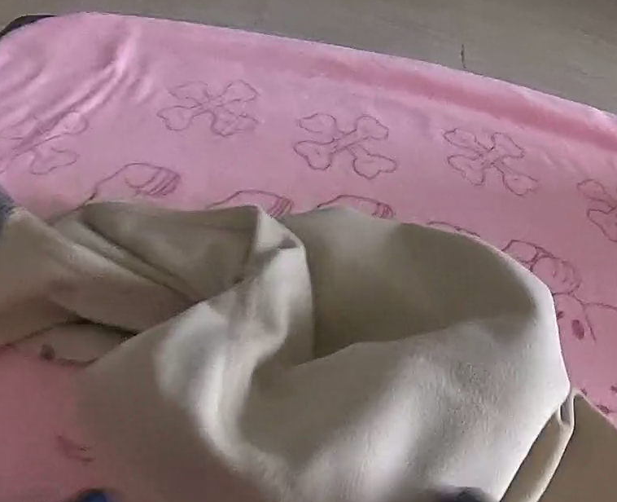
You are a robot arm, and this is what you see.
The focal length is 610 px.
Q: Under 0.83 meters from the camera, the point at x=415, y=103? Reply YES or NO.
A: YES
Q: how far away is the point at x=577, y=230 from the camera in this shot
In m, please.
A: 0.360 meters
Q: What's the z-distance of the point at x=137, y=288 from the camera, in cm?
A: 22.8 centimeters
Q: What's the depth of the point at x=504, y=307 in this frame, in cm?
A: 19.8 centimeters
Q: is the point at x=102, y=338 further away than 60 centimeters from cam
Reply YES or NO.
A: NO
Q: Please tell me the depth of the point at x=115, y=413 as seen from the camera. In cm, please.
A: 15.2 centimeters
